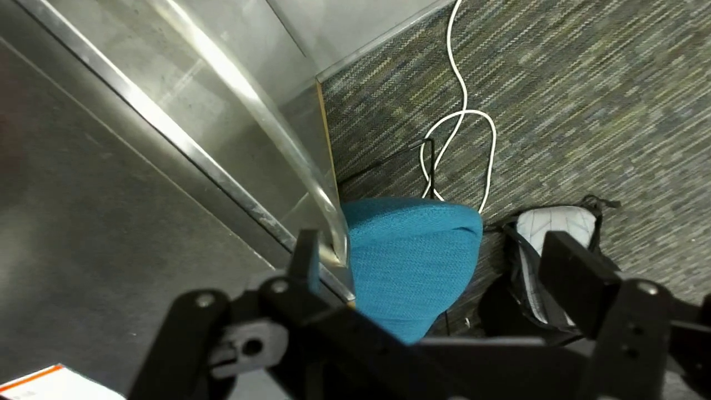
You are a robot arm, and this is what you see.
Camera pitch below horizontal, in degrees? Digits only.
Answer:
49
